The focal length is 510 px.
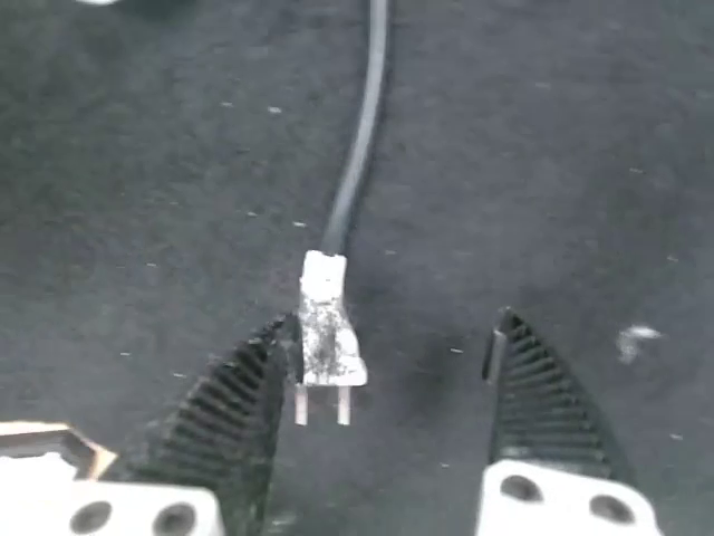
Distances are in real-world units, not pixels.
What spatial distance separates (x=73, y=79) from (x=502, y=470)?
126mm

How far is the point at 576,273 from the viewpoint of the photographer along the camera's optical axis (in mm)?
151

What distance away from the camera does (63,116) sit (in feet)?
0.41

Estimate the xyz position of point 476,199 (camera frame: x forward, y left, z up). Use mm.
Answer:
(140, -35, 17)

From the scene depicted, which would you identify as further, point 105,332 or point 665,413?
point 665,413

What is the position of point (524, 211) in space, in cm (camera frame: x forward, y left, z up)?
(14.2, -4.9, 1.4)

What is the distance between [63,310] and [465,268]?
116 millimetres

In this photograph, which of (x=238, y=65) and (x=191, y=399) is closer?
(x=191, y=399)

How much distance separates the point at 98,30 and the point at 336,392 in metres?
0.12

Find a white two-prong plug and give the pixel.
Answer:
[327,334]

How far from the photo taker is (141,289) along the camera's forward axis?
0.471 ft

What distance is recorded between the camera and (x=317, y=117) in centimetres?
12.9

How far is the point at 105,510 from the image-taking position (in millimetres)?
73

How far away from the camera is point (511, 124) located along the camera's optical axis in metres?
0.13

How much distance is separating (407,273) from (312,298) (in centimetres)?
2.9

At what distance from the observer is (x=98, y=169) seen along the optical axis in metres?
0.13

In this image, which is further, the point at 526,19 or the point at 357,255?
the point at 357,255

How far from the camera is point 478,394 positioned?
16.4 cm
